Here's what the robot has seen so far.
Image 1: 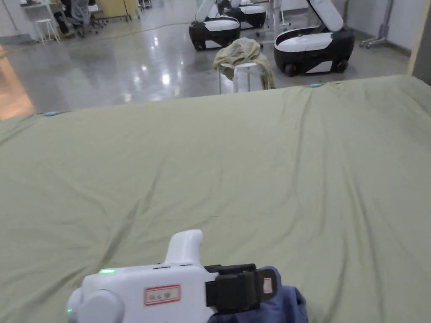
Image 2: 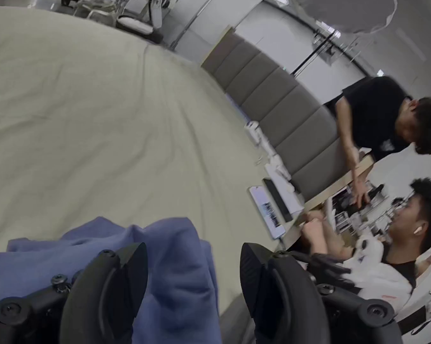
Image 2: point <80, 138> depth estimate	21 cm
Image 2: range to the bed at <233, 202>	39 cm
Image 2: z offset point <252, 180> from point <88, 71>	23 cm
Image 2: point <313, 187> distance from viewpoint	80 cm
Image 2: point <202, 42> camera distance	245 cm
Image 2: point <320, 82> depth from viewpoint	479 cm
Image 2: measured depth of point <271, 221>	46 cm
